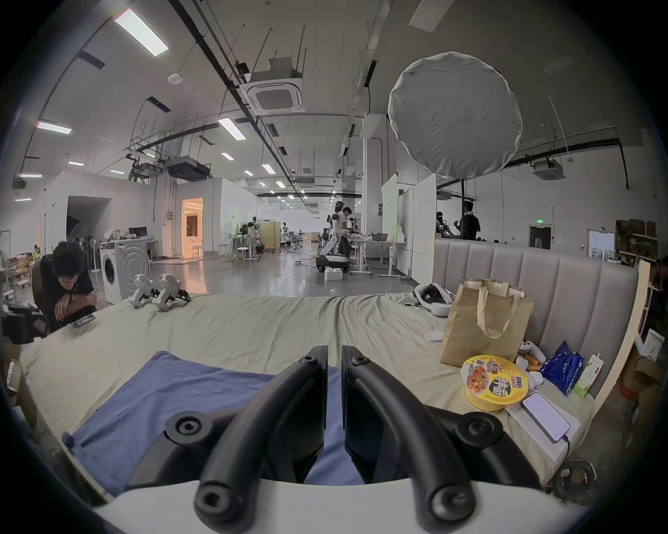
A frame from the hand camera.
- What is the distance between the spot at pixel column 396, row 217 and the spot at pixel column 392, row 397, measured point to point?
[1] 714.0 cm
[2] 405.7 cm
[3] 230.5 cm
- 2
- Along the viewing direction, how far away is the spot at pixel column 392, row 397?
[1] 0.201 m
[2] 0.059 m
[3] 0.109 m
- 2
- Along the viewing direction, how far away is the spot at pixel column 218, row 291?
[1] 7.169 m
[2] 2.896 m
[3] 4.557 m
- 2
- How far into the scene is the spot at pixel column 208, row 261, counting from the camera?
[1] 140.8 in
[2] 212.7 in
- 2
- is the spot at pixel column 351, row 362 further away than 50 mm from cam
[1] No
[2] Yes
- 2
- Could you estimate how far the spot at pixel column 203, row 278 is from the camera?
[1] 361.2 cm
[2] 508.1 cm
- 1
